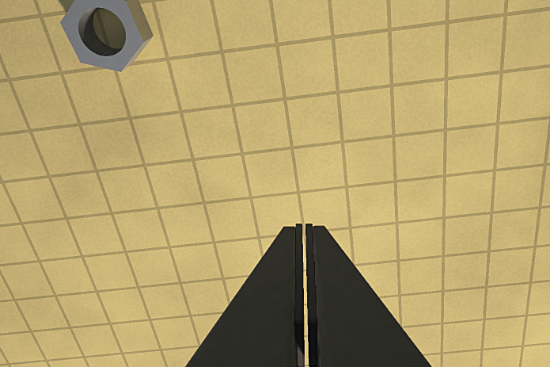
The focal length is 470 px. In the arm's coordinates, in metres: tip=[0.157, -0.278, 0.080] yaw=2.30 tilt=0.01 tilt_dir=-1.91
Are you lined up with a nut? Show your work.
Nut: pixel (91, 43)
Going straight down, the gripper lands at: (303, 164)
Offset right in the image ≈ -0.058 m
Offset up in the image ≈ 0.041 m
Image right, in the arm's axes = (cos(yaw), sin(yaw)) = (cos(2.30), sin(2.30)) = (-0.666, 0.746)
Image up, in the arm's axes = (-sin(yaw), cos(yaw)) = (-0.746, -0.666)
Move = offset right * image right + offset up * image up = -0.058 * (-0.666, 0.746) + 0.041 * (-0.746, -0.666) = (0.008, -0.071) m
Goal = tip + move = (0.157, -0.278) + (0.008, -0.071) = (0.165, -0.349) m
Distance to move = sqrt(0.008^2 + (-0.071)^2) = 0.071 m
Lined up (within 0.02 m)? 0.071 >= 0.02, so no
